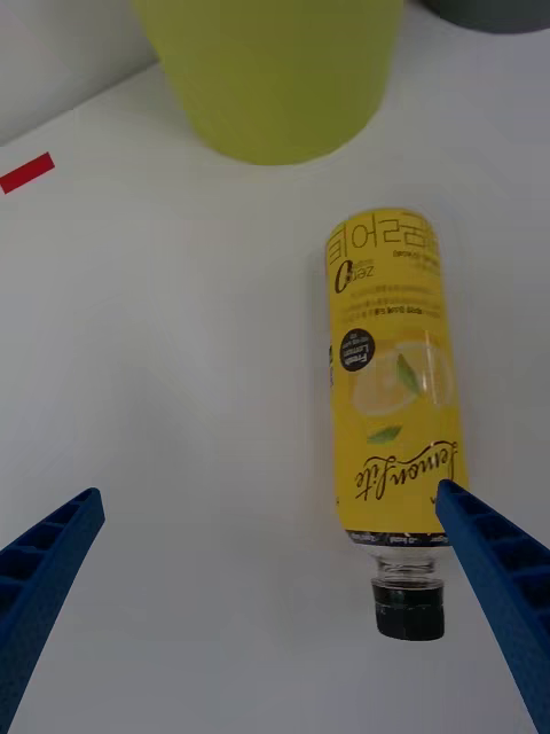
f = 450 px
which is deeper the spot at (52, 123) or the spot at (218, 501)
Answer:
The spot at (52, 123).
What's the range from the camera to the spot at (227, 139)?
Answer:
32.1cm.
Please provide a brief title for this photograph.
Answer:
Lemon drink bottle on white surface
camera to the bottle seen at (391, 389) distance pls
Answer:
20.7cm.
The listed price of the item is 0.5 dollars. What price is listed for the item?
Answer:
0.5 dollars
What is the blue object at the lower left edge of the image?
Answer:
It is one of the gripper's fingers.
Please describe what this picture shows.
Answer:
A yellow-labelled lemon drink bottle with a black cap lies on a white surface between two blue gripper fingers, with a yellow-green container and a dark grey object behind it.
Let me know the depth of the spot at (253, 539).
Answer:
24.7cm.
